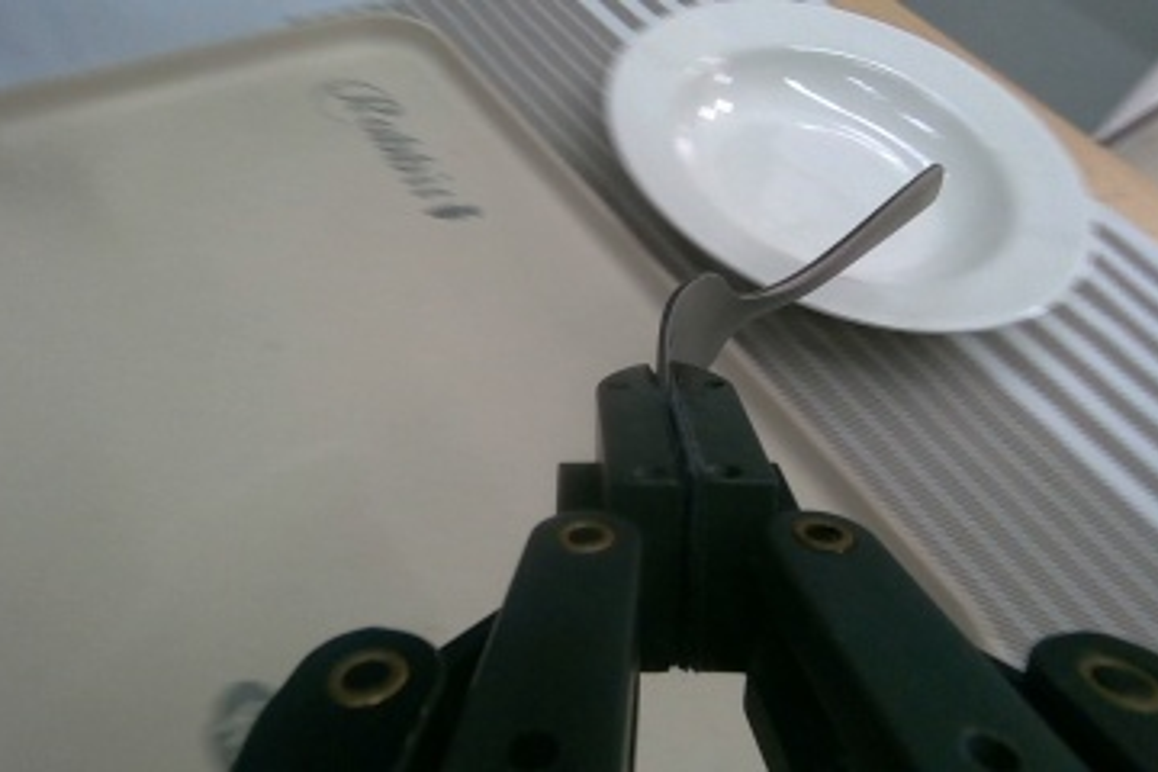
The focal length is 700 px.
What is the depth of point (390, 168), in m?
0.29
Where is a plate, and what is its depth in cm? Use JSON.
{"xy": [786, 104], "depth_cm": 33.2}
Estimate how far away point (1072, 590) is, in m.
0.23
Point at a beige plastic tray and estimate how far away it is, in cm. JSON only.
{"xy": [287, 297], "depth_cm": 24.4}
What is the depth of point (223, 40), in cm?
32.2
